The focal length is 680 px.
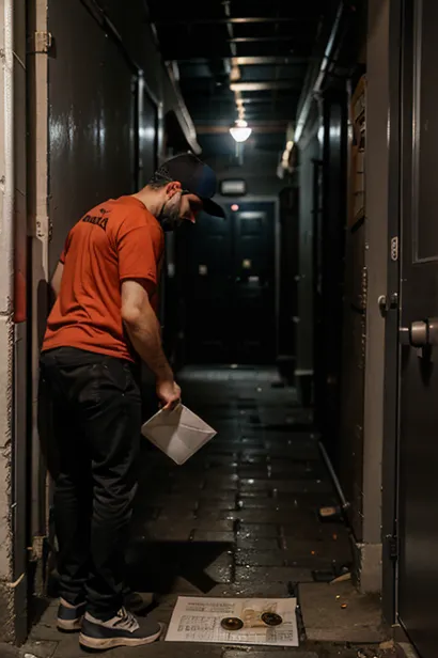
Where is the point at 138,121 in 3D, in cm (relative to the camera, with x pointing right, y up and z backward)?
(-57, 146, -482)

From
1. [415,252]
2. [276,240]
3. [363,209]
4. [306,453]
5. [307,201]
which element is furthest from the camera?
[276,240]

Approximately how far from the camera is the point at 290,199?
28.2ft

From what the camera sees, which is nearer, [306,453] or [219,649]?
[219,649]

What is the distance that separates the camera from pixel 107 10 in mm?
3952

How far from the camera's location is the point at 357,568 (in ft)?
10.1

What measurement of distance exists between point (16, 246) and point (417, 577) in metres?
1.91

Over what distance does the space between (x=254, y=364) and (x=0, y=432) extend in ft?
27.9

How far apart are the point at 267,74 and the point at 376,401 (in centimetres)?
572

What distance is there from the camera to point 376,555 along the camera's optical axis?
9.86 ft

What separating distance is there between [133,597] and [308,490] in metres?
1.93

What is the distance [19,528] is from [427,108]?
7.03 ft

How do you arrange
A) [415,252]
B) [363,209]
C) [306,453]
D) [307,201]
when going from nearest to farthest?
1. [415,252]
2. [363,209]
3. [306,453]
4. [307,201]

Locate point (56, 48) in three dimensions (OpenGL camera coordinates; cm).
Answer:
(-69, 118, -290)

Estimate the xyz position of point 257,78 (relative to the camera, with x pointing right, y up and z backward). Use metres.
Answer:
(0.45, 2.87, -7.87)

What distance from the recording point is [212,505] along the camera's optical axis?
430 cm

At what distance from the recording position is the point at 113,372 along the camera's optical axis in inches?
102

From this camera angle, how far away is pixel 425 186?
238 cm

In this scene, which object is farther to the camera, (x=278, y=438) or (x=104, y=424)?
(x=278, y=438)

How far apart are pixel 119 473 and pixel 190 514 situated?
5.43ft

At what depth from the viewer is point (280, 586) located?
316cm

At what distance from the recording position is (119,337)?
8.61 ft

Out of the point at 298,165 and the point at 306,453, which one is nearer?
the point at 306,453
